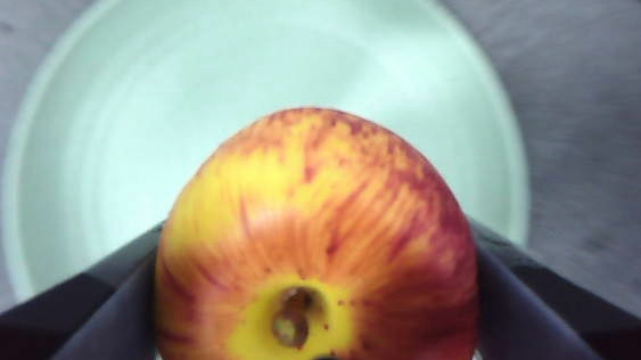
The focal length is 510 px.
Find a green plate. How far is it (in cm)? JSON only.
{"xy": [232, 32], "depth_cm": 23.6}
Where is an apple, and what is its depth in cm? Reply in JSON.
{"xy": [315, 242], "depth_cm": 8.6}
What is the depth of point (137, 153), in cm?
22.9
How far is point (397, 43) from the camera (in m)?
0.225
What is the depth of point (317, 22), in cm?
23.4
